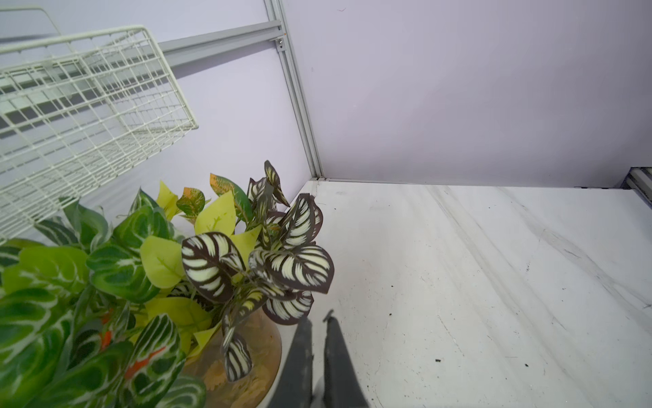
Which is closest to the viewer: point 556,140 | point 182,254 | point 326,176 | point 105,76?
point 182,254

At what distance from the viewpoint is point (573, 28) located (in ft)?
1.271

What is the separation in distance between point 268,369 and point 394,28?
63.7 cm

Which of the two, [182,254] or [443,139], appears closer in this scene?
[182,254]

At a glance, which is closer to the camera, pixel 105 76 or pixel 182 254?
pixel 182 254

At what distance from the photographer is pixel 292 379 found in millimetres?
64

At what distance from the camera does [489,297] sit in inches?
13.66

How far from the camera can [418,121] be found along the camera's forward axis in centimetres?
57.8

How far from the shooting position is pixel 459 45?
18.21 inches

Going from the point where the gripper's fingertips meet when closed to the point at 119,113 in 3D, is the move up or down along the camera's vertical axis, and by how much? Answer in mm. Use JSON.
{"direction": "up", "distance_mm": 150}

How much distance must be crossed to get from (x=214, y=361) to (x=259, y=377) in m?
0.084

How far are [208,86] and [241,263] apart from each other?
374 mm

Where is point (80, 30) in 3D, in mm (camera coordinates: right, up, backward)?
(-278, 185, -264)

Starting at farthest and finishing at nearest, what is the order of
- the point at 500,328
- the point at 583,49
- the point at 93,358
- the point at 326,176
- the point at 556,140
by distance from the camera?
the point at 326,176 > the point at 556,140 > the point at 583,49 > the point at 500,328 > the point at 93,358

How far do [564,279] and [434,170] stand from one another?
349 millimetres

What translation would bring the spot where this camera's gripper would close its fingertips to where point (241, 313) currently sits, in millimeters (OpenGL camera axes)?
(-53, -21, -60)

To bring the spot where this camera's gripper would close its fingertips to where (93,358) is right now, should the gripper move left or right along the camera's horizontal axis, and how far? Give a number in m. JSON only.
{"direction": "left", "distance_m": 0.121}

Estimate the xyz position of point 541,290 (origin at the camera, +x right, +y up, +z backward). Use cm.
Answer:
(32.5, -12.4, -33.7)

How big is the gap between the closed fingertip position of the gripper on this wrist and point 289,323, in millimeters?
153

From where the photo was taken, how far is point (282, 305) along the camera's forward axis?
0.777ft

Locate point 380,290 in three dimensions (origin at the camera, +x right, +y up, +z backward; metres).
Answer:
(0.103, -0.145, -0.396)

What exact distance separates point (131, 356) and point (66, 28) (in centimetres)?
33.6

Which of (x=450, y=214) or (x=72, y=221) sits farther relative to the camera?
(x=450, y=214)

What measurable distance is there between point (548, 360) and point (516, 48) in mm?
483

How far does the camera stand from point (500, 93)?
0.478 m

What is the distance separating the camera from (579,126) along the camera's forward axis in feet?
1.490

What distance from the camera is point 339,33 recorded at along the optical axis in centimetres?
54.1
